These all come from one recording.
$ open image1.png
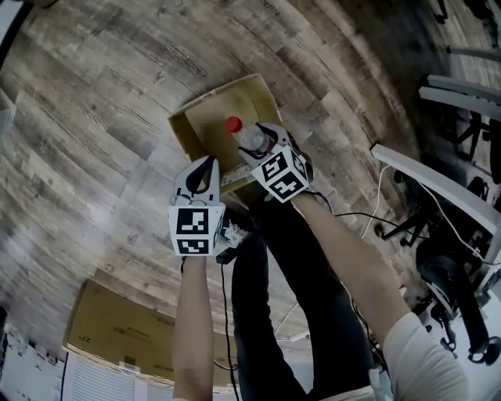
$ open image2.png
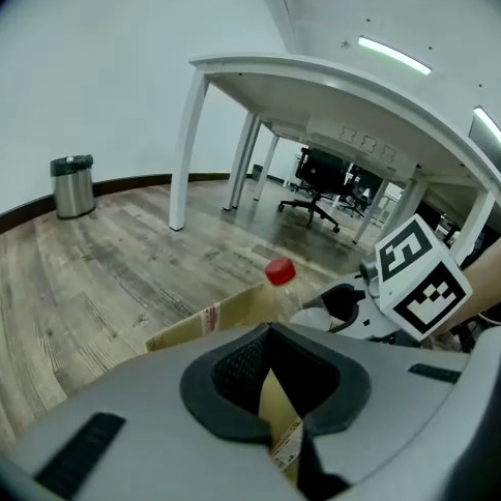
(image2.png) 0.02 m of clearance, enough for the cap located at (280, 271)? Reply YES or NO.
NO
